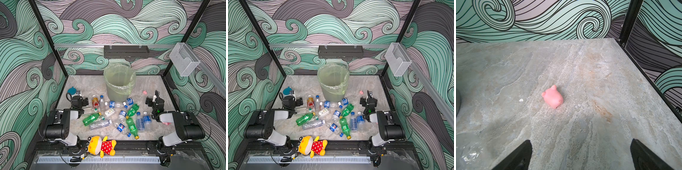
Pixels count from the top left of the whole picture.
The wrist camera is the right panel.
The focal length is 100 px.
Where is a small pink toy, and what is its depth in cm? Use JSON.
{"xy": [552, 96], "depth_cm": 19.2}
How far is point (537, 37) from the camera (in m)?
0.398
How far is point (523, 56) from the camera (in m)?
0.310
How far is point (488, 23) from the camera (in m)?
0.340
